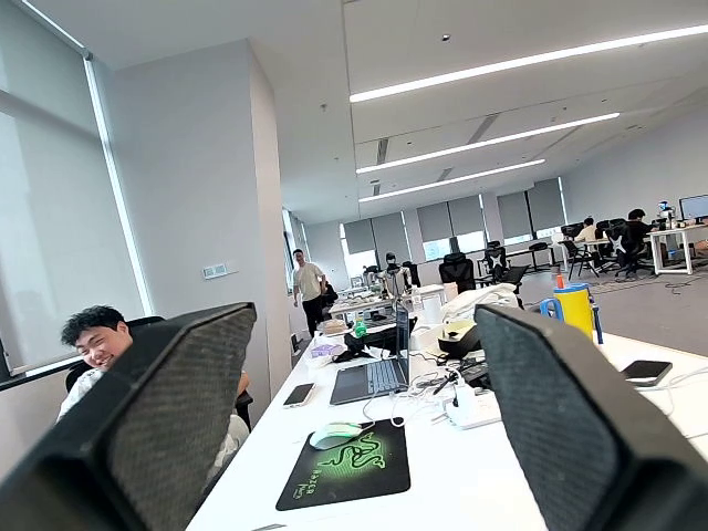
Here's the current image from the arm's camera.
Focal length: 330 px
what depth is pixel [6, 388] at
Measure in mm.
1309 mm
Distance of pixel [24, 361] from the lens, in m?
1.585 m
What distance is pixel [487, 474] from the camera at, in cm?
56.4 cm
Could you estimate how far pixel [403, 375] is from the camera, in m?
1.106 m
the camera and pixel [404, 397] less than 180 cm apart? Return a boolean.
True
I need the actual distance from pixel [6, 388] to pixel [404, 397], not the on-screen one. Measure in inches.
62.2 in
